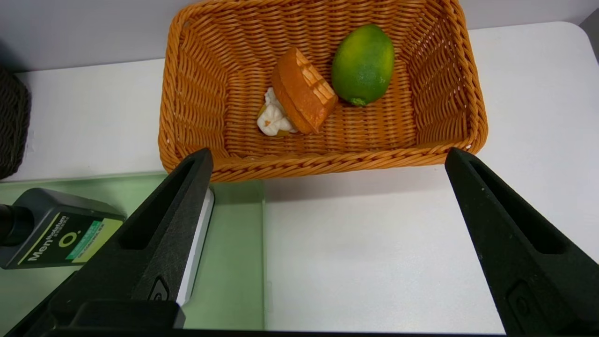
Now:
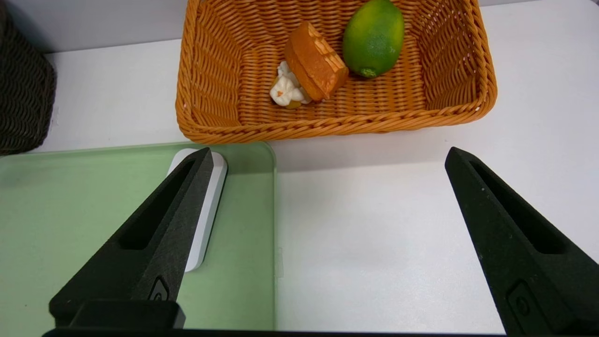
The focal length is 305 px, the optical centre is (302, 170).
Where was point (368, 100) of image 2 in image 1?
[357, 128]
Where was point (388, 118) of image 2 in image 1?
[379, 157]
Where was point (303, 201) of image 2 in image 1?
[292, 232]
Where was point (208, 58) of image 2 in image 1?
[192, 86]
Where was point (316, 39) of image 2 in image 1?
[304, 67]
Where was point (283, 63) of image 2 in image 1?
[271, 90]
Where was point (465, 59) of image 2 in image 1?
[455, 92]
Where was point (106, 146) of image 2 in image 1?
[86, 174]
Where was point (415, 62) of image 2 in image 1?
[405, 87]
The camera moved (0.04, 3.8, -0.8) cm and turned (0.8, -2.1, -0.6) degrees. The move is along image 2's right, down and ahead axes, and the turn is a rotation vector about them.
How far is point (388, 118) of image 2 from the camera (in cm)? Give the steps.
In image 1: (379, 157)
Lens distortion: small
Without the rotation = (379, 157) rotated by (-0.8, 2.1, 0.6) degrees = (391, 162)
Disparity in y = 162 - 118 = 44 px
Pixels from centre = 162 - 170 = -8 px
Depth = (focal length × move down - pixels from centre × move ahead) / disparity = (305 × 3.8 - (-8) × (-0.8)) / 44 = (1159 - 6.4) / 44 = 1152.6 / 44 = 26.2 cm
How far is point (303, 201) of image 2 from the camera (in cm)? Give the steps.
In image 1: (292, 232)
Lens distortion: small
Without the rotation = (292, 232) rotated by (-0.8, 2.1, 0.6) degrees = (302, 236)
Disparity in y = 236 - 201 = 35 px
Pixels from centre = 236 - 170 = 66 px
Depth = (focal length × move down - pixels from centre × move ahead) / disparity = (305 × 3.8 - 66 × (-0.8)) / 35 = (1159 - (-52.8)) / 35 = 1211.8 / 35 = 34.6 cm
